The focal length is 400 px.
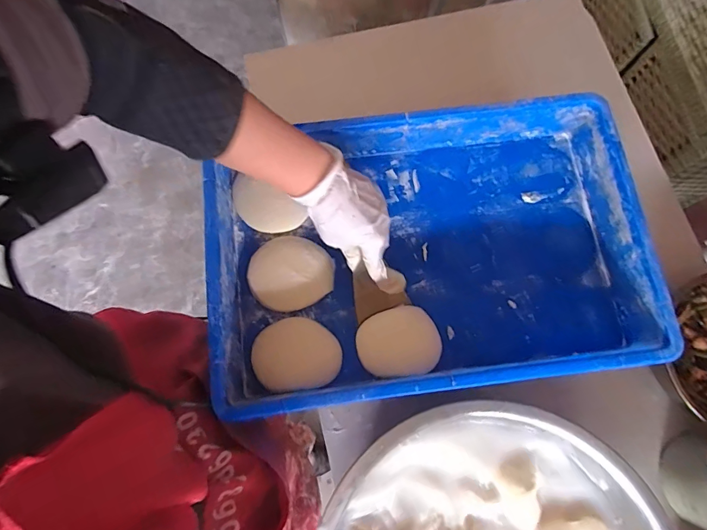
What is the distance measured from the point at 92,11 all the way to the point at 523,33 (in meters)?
0.71

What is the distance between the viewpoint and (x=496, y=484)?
0.47 m

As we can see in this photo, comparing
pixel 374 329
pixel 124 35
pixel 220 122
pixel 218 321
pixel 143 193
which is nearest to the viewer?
pixel 124 35

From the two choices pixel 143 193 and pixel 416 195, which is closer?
pixel 416 195

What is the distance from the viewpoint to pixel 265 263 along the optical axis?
0.46 m

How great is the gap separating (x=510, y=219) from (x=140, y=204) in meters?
1.34

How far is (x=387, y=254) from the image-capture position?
19.42 inches

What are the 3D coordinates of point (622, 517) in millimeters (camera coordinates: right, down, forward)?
(306, 288, 460)

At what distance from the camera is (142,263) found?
1371mm

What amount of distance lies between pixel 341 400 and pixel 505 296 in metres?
0.23

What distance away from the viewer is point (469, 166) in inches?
20.30

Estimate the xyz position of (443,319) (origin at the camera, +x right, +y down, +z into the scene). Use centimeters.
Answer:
(10.5, 6.4, 47.3)

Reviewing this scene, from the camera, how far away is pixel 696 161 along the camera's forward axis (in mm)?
860

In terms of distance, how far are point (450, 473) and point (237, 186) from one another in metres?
0.43

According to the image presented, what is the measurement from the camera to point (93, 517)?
0.19 meters

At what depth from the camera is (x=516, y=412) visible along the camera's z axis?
439 millimetres

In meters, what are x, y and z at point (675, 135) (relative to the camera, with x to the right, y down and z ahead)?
(0.703, -0.283, 0.880)

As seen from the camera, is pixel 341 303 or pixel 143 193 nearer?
pixel 341 303

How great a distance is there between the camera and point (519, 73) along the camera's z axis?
747 mm

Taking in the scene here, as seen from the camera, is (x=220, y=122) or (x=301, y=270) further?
(x=301, y=270)

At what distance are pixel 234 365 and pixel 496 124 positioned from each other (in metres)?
0.41

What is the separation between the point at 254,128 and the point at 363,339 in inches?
9.91

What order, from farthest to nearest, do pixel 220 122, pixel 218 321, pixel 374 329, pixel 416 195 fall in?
pixel 416 195, pixel 374 329, pixel 218 321, pixel 220 122
